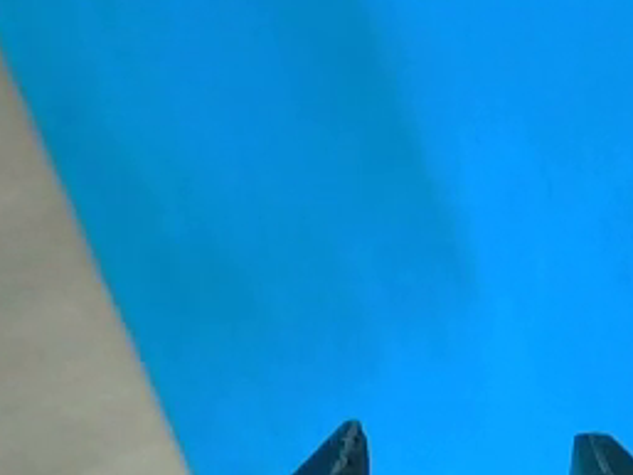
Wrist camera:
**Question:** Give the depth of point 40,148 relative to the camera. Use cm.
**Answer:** It's roughly 20.4 centimetres from the lens.

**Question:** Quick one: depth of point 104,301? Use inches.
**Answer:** I'd estimate 8.3 inches.

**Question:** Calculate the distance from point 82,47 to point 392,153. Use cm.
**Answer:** It comes to 6.2 centimetres.

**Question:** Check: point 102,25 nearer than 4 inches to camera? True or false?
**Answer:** False

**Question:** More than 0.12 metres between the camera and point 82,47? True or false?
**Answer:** True

